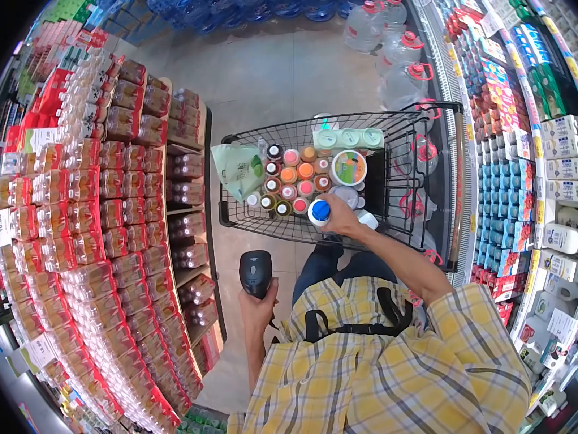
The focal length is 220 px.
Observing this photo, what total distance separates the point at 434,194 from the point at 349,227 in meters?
0.823

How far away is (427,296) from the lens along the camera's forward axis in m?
0.319

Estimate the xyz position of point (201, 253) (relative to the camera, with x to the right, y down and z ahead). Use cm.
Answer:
(-55.5, 22.1, 130.7)

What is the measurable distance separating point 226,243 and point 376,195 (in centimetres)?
106.8

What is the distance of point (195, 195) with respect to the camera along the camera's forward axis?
1299 mm

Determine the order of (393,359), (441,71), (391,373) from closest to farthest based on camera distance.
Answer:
(391,373), (393,359), (441,71)

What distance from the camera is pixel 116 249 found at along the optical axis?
0.677 metres

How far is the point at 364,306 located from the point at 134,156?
1.014 metres

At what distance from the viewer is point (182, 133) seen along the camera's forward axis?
3.791ft

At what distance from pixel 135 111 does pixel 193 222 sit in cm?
73.7

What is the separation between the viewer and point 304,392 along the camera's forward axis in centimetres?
23.0

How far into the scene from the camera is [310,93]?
51.63 inches

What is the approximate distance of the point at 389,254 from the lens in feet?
1.383

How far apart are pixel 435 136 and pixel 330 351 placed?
1168 millimetres

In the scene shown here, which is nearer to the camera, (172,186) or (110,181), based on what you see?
(110,181)

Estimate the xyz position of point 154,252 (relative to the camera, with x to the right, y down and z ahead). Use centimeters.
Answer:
(-64.0, 15.9, 90.2)

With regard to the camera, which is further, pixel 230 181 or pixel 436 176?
pixel 436 176

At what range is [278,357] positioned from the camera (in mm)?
351

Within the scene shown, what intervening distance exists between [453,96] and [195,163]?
1534 mm

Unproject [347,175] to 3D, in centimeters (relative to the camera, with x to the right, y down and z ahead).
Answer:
(18.6, -13.6, 69.3)

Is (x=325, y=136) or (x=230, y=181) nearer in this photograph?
(x=325, y=136)

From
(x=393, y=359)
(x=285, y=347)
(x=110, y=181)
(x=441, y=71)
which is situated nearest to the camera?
(x=393, y=359)

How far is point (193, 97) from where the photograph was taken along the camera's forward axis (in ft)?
3.985
